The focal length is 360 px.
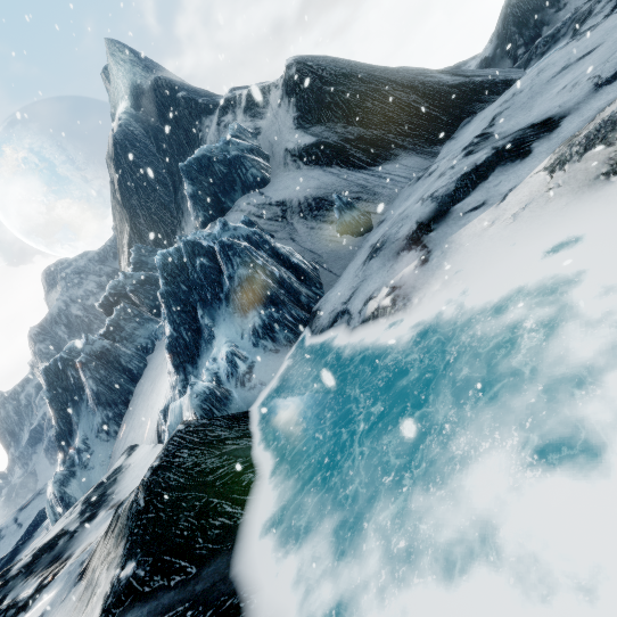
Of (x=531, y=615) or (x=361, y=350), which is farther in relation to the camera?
(x=361, y=350)

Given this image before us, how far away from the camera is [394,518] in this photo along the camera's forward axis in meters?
3.99

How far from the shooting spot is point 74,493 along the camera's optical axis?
62.6 feet

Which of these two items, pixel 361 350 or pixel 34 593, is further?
pixel 34 593

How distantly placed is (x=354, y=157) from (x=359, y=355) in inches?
547

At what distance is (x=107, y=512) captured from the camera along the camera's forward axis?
12.2 meters

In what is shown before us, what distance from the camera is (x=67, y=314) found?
65.7 meters

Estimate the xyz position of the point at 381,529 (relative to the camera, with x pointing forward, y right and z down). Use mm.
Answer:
(4005, 787, 2343)

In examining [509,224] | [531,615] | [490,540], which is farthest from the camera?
[509,224]

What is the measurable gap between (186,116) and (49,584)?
35.3 meters

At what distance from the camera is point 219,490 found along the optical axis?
651 centimetres

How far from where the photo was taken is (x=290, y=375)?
10567 mm

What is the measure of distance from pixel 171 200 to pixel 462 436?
35737mm

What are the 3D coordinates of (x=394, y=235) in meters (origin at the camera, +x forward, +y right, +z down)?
(10.52, 2.53, -2.18)

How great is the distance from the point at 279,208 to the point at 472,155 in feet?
33.5

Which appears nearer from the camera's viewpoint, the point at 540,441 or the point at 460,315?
the point at 540,441

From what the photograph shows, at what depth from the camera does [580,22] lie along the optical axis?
1646 centimetres

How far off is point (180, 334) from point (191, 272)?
112 inches

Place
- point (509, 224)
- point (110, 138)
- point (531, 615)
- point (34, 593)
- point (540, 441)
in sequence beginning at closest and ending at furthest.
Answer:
1. point (531, 615)
2. point (540, 441)
3. point (509, 224)
4. point (34, 593)
5. point (110, 138)

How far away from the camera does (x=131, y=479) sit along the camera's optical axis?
14061 millimetres

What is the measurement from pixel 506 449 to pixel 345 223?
43.1 ft

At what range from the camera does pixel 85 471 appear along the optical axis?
1977 centimetres

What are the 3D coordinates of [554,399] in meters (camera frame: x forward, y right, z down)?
(3.52, 2.39, 0.87)
